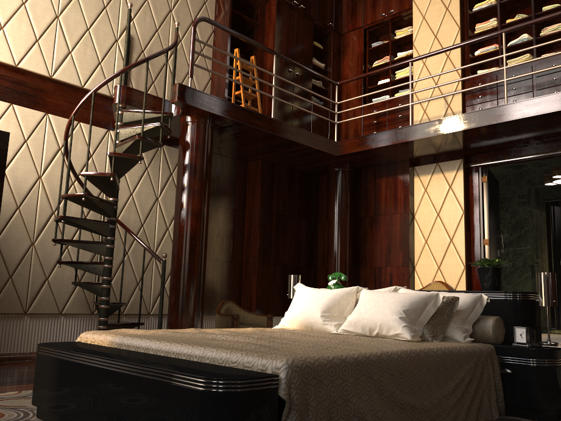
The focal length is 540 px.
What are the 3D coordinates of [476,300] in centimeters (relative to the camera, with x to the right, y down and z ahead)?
(110, 50, 304)

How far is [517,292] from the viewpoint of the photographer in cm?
313

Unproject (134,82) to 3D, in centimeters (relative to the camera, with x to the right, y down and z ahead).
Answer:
(-149, -130, 551)

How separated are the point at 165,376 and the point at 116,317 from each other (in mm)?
3637

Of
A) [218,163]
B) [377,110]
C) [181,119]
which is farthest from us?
[377,110]

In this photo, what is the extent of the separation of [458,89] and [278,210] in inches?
97.2

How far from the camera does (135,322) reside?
15.5 feet

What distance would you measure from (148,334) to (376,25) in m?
5.71

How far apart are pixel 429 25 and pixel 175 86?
3.39 m

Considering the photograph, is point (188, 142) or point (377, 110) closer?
point (188, 142)

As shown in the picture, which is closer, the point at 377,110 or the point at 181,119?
the point at 181,119

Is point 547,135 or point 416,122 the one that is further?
point 416,122

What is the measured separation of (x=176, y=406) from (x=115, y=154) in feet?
9.59

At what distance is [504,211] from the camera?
7071 mm

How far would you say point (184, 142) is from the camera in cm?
487

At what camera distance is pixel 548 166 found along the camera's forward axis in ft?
21.9

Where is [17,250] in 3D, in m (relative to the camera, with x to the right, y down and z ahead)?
(-2.21, 0.33, 4.54)

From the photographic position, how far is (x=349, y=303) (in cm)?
318

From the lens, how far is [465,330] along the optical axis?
293 centimetres

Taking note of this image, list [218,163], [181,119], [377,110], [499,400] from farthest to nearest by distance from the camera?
[377,110] > [218,163] > [181,119] > [499,400]

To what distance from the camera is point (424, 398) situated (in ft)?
7.49

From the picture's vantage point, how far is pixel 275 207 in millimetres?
6492

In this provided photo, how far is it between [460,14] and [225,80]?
2.79 metres
